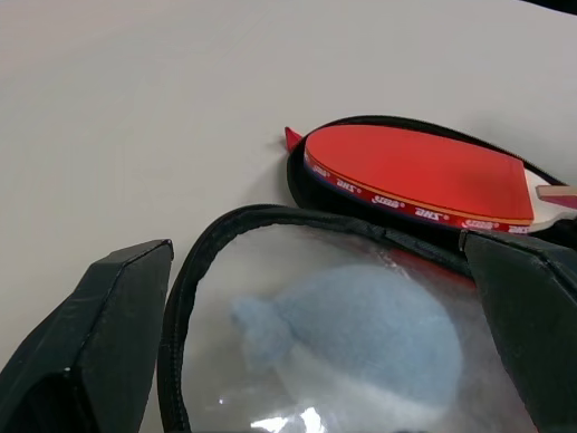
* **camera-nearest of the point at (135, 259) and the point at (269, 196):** the point at (135, 259)
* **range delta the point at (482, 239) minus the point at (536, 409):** 0.021 metres
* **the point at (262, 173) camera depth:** 0.276 metres
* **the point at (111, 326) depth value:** 0.068 metres
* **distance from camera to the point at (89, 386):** 0.061 metres
